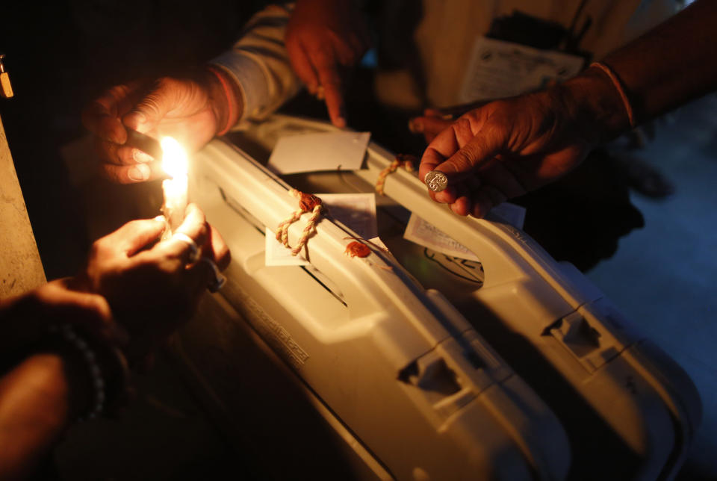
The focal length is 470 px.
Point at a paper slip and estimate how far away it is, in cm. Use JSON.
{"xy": [513, 69], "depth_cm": 73.1}
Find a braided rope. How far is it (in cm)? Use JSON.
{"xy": [296, 215], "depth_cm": 41.7}
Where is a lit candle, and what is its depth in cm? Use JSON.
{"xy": [174, 184], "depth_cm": 42.7}
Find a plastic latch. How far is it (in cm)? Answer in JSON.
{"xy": [583, 340], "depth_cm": 38.8}
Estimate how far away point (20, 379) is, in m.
0.288
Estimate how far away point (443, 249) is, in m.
0.477
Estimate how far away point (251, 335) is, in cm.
46.9
